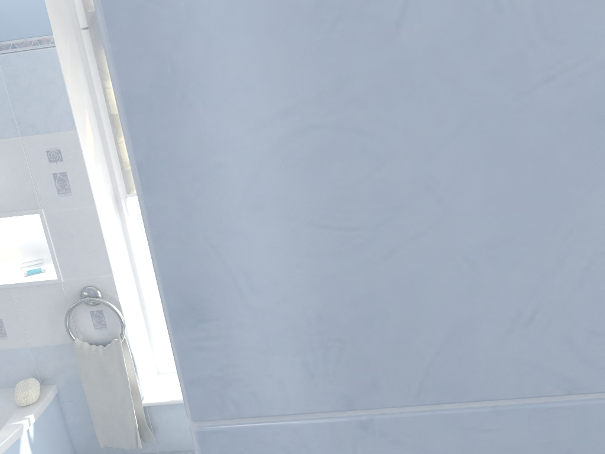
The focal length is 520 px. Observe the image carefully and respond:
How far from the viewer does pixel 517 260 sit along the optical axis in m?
0.21

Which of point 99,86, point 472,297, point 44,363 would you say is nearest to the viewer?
point 472,297

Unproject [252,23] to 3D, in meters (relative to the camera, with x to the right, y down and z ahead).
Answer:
(-0.02, -0.07, 0.19)

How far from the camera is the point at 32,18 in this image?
6.84 ft

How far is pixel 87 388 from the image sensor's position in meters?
2.53

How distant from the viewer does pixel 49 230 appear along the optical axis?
2.36 meters

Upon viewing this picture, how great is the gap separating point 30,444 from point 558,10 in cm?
278

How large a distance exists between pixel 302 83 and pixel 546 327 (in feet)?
0.47

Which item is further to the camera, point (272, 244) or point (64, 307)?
point (64, 307)

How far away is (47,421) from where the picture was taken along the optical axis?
252 centimetres

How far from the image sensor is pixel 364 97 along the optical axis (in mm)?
197

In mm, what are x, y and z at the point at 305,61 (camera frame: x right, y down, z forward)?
(1, -61, 194)

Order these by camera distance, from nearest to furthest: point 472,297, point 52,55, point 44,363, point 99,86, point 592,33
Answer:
point 592,33 < point 472,297 < point 52,55 < point 99,86 < point 44,363

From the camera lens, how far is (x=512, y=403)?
24cm

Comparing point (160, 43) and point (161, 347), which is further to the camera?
point (161, 347)

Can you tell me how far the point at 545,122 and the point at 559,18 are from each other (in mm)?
36

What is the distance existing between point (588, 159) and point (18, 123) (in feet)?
8.02

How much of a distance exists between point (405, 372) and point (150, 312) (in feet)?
8.54

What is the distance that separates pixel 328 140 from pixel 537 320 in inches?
4.6

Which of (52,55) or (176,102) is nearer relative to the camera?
(176,102)

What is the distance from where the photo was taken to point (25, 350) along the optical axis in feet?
8.41

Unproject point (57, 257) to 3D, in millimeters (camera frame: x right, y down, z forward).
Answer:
(-1124, 139, 2400)

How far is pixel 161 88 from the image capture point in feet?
0.65
